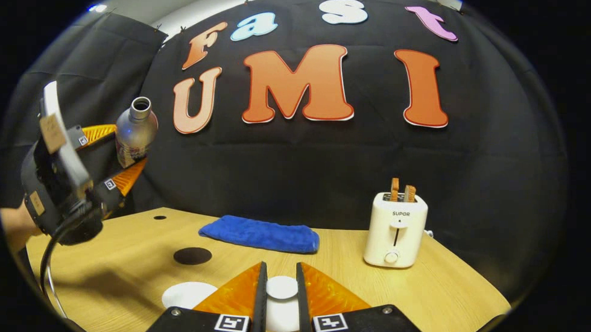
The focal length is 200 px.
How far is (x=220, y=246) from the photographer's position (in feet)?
1.487

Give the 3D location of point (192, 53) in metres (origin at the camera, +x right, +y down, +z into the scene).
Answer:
(-0.493, -0.657, 0.705)

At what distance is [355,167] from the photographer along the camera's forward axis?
549mm

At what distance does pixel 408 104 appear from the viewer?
1.536ft

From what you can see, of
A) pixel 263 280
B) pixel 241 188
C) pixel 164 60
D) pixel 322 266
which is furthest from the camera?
pixel 164 60

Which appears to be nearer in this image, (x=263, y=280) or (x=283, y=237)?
(x=263, y=280)

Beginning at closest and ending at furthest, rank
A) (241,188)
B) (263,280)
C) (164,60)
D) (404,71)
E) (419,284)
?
(263,280) → (419,284) → (404,71) → (241,188) → (164,60)

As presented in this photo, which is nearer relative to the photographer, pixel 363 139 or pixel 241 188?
pixel 363 139

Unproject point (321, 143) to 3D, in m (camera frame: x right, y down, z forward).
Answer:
(0.078, -0.076, 0.566)

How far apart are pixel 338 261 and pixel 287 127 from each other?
1.497 feet

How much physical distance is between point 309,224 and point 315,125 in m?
0.366

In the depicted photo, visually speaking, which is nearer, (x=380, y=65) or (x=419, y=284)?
(x=419, y=284)

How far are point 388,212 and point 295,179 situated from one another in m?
0.322

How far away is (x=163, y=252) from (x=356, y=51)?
866mm

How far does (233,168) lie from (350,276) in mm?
529

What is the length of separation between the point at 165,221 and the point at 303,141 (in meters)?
0.610

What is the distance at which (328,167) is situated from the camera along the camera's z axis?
0.572m

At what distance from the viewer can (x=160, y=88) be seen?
0.736 metres

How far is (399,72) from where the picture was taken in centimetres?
45.9

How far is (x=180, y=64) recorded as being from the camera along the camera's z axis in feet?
2.352

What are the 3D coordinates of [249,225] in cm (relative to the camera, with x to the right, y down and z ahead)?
(-14.7, 21.5, 57.9)

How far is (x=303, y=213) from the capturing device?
0.616 metres

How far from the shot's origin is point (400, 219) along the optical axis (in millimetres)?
329
